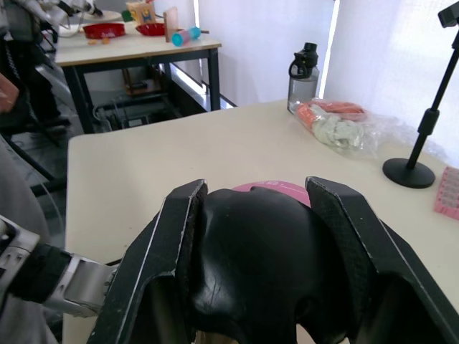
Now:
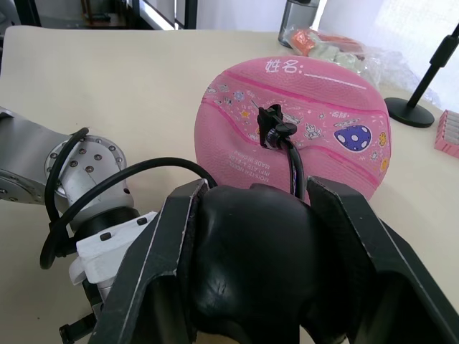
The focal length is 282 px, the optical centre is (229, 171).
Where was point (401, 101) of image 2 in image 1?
[402, 162]
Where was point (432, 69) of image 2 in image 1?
[421, 136]
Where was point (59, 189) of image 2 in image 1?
hidden
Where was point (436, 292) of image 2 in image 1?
on the gripper
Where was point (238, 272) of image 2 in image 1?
on the gripper
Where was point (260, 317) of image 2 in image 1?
on the gripper
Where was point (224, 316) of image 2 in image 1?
on the gripper
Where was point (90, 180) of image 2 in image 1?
hidden
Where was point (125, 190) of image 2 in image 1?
hidden
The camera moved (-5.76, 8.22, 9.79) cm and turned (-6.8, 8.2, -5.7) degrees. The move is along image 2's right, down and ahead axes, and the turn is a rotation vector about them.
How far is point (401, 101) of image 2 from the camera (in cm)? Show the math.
Match in image 1: (402, 162)
Lens distortion: small
With the camera's turn undone = (402, 162) rotated by (6.8, -8.2, 5.7) degrees = (353, 144)
Shift in x = 353 − 401 = -48 px
Pixels from centre = 353 − 229 = 124 px
Depth = (focal length × move right − pixels from centre × move ahead) ÷ shift = (282 × (-5.76) − 124 × 9.79) ÷ (-48) = (-1624.32 − 1213.96) ÷ (-48) = -2838.28 ÷ (-48) = 59.1 cm
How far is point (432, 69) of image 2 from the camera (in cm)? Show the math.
Match in image 1: (421, 136)
Lens distortion: small
With the camera's turn undone = (421, 136) rotated by (6.8, -8.2, 5.7) degrees = (373, 122)
Shift in x = 373 − 432 = -59 px
Pixels from centre = 373 − 229 = 144 px
Depth = (focal length × move right − pixels from centre × move ahead) ÷ shift = (282 × (-5.76) − 144 × 9.79) ÷ (-59) = (-1624.32 − 1409.76) ÷ (-59) = -3034.08 ÷ (-59) = 51.4 cm
